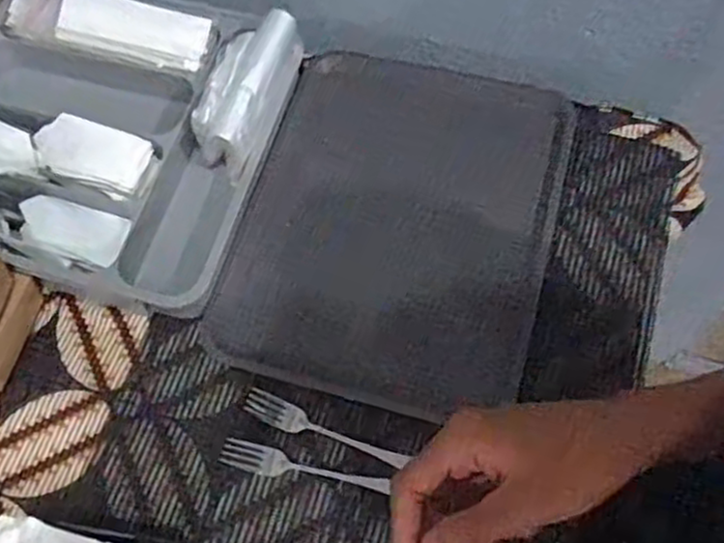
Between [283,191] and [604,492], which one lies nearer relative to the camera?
[604,492]

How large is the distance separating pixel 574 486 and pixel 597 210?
398mm

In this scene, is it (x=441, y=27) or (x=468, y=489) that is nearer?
(x=468, y=489)

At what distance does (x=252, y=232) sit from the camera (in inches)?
27.06

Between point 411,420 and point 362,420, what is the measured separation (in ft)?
0.13

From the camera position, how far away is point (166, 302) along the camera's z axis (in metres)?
0.64

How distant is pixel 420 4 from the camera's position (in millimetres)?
790

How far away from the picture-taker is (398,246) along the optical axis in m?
0.70

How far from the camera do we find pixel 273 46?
700mm

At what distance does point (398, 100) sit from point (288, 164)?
136 millimetres

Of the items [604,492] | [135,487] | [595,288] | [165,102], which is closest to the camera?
[604,492]

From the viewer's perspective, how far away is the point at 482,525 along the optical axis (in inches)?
14.09

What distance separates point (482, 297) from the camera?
0.69 meters

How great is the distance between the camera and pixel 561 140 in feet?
2.38

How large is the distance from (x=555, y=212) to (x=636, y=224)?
2.92 inches

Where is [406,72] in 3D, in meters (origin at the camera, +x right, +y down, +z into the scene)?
(0.045, -0.203, 0.751)

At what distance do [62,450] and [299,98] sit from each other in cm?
39.3

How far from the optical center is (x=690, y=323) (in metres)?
1.25

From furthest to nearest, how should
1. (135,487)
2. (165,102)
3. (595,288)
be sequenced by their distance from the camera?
(165,102) > (595,288) > (135,487)

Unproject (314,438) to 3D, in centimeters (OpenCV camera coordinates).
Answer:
(-4.0, 14.1, 62.1)

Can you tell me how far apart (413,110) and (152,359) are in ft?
1.15

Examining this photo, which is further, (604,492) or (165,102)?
(165,102)

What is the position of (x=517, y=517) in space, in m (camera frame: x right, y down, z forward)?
(0.075, 0.119, 0.357)
